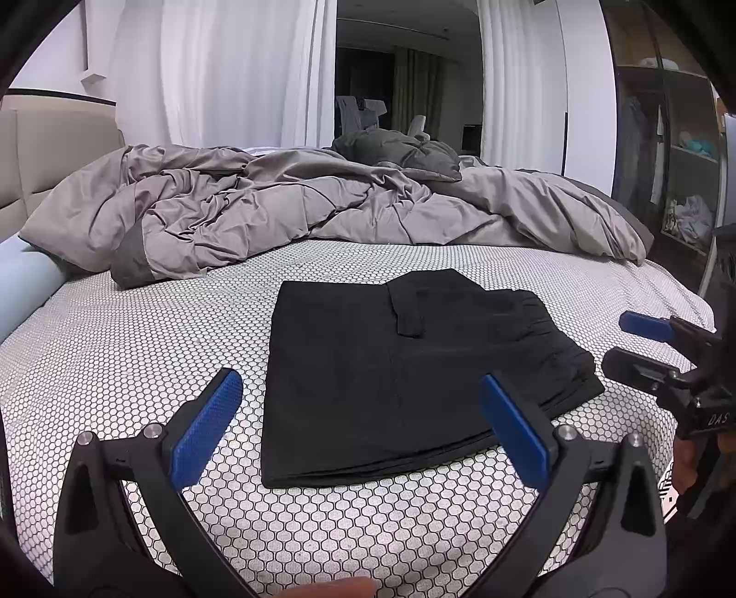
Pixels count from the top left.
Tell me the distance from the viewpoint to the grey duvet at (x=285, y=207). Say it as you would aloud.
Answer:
Seventy-one centimetres.
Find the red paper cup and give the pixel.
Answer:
Not in this picture.
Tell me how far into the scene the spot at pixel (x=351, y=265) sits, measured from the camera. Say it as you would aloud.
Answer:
Fifty-nine centimetres.
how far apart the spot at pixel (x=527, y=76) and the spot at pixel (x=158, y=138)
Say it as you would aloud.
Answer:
Three hundred one centimetres.
